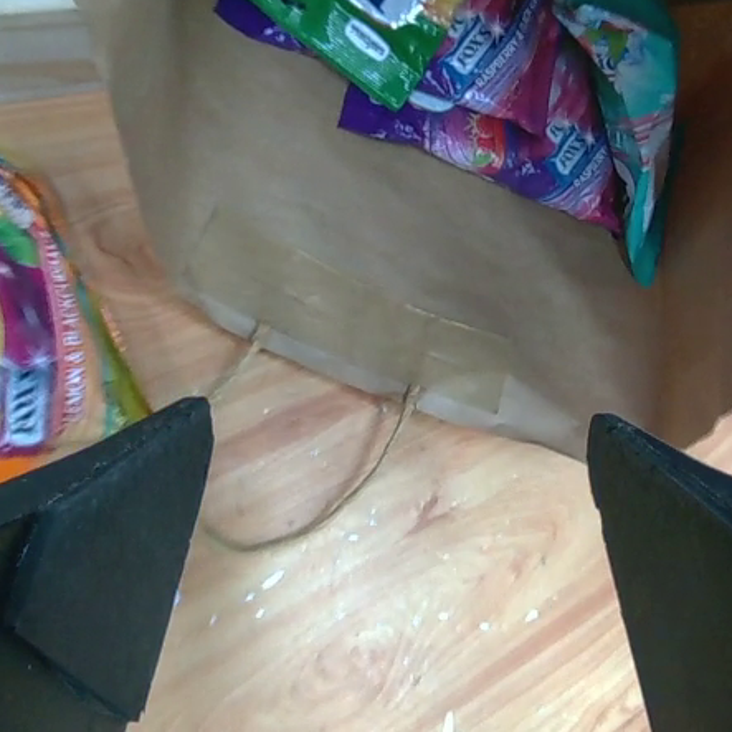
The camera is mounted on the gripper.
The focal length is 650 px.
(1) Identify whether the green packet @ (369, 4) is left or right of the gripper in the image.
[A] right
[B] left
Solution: B
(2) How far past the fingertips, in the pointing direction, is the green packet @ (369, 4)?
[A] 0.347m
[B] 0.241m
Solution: B
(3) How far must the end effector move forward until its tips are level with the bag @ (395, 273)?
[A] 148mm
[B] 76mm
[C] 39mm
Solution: A
